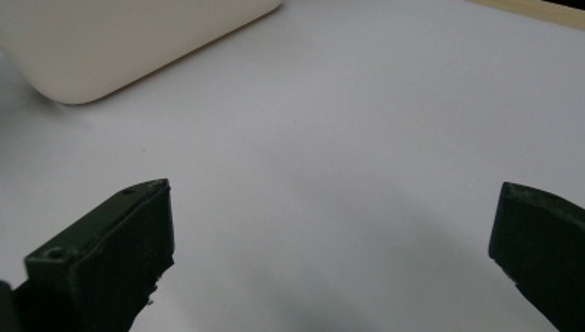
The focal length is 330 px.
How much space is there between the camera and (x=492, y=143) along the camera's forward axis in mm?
196

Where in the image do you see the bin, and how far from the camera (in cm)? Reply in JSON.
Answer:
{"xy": [122, 30], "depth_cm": 23.4}

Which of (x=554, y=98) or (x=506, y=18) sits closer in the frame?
(x=554, y=98)

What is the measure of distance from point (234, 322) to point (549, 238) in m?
0.122

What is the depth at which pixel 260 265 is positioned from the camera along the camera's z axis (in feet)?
0.525

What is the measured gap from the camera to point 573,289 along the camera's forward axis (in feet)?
0.224

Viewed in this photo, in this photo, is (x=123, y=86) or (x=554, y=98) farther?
(x=123, y=86)

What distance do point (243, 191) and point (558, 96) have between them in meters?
0.220

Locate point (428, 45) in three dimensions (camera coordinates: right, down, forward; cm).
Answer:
(11.4, -10.1, 27.1)

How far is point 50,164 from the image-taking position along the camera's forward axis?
217mm

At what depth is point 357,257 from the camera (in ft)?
0.519

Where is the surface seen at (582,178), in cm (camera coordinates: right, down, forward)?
(15.9, 0.7, 17.4)

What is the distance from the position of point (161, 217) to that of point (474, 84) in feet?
0.768

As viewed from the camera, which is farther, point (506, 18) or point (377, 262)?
point (506, 18)

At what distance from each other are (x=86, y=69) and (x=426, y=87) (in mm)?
245

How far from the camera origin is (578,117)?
0.664 ft

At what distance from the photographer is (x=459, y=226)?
0.164 meters

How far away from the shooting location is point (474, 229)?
6.36 inches
